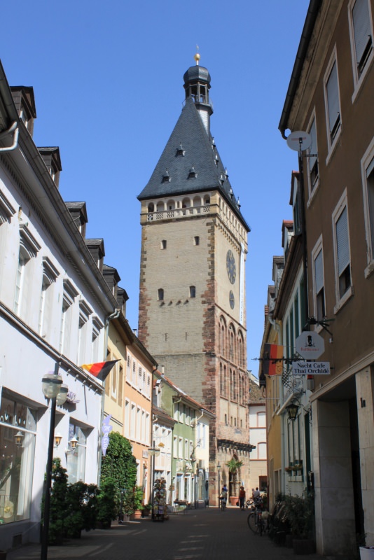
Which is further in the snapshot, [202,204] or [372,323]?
[202,204]

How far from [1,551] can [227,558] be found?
17.1 ft

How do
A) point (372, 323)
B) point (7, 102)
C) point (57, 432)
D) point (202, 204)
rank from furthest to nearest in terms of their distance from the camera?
point (202, 204) → point (57, 432) → point (7, 102) → point (372, 323)

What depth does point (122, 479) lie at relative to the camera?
24531 mm

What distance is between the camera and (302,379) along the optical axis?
16531 mm

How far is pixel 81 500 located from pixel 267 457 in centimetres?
2129

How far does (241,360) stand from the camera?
2908 inches

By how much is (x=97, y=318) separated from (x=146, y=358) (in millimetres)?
12497

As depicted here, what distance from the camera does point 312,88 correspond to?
13570 mm

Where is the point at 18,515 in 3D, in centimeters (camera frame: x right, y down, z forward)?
(-345, 483, 1417)

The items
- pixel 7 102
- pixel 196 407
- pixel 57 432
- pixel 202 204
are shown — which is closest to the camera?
pixel 7 102

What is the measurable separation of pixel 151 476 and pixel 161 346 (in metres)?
29.1

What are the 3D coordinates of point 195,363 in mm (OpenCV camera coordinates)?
(748, 7774, 64188)

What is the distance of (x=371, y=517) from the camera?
878 centimetres

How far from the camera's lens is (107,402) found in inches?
997

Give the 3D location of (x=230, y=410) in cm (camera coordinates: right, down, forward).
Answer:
(422, 1278, 6762)

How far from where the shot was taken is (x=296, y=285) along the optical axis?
696 inches

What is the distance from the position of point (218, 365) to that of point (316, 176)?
52.0 metres

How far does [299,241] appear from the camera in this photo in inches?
633

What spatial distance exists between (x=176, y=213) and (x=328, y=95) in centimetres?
5934

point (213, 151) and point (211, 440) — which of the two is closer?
point (211, 440)

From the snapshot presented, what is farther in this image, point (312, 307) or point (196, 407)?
point (196, 407)

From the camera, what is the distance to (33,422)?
1539cm
